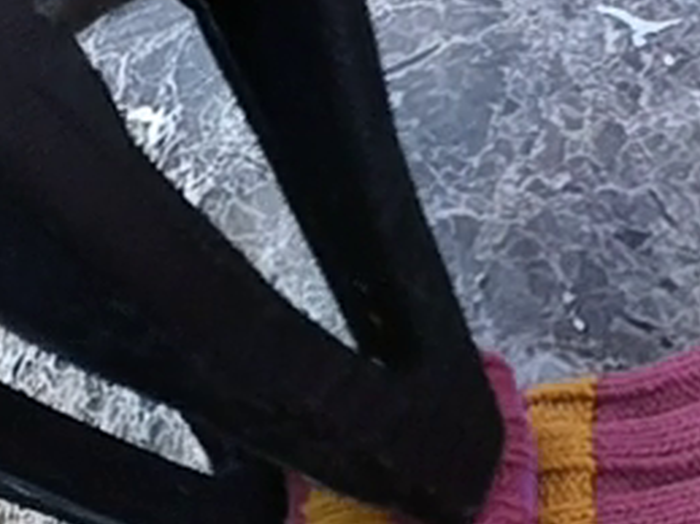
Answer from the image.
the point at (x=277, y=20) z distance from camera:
9 centimetres.
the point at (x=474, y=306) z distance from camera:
14 centimetres.
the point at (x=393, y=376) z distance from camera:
8 centimetres.
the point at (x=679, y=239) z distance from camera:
12 centimetres.
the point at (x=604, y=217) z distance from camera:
13 centimetres.
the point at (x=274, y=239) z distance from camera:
18 centimetres.
